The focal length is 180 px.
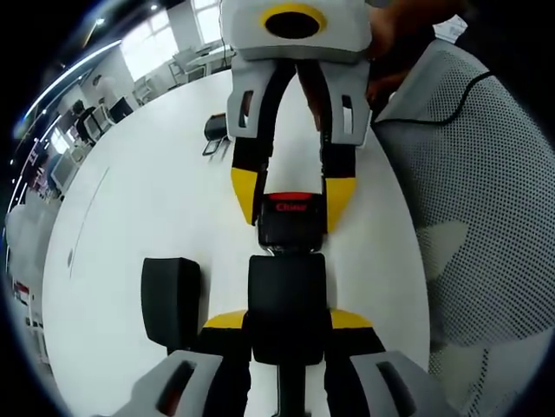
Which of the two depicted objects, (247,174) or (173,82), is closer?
(247,174)

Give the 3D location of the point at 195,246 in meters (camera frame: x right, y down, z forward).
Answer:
(-0.084, 0.023, 0.154)

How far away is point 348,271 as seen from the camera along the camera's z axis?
0.435 ft

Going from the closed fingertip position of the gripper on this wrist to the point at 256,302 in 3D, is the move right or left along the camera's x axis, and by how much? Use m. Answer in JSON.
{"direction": "left", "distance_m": 0.021}

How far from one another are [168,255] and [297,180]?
0.488 ft

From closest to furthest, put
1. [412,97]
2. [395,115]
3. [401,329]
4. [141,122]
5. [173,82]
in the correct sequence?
[401,329], [412,97], [395,115], [141,122], [173,82]

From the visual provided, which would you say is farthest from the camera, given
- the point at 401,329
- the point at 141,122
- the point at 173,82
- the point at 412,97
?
the point at 173,82

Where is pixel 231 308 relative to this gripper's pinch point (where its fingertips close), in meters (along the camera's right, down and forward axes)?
(-0.046, 0.009, 0.011)

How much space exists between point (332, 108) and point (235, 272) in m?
0.140

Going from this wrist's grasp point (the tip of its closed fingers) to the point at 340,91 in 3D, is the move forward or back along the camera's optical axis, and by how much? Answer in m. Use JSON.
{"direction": "back", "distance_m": 0.022}

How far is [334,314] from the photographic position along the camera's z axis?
3.64 inches

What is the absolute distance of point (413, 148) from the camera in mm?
166

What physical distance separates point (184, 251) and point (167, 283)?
0.047 m

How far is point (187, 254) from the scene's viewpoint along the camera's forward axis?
0.496 ft

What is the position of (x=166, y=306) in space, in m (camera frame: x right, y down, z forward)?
(-0.087, 0.062, 0.103)

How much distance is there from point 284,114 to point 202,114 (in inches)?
6.55

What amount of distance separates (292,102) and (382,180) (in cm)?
19.7

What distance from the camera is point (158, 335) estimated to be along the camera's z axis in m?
0.096

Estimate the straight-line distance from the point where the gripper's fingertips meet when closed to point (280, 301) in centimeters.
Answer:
2.1

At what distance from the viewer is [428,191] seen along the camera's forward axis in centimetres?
14.7

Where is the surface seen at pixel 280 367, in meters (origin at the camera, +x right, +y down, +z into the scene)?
(-0.004, 0.092, 0.089)

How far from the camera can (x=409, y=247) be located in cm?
13.4

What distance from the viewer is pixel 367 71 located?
81 millimetres

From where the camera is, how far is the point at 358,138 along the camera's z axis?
108mm

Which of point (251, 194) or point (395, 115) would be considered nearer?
point (251, 194)

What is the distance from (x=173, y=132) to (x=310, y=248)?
1.057 feet

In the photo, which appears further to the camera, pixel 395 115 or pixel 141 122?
pixel 141 122
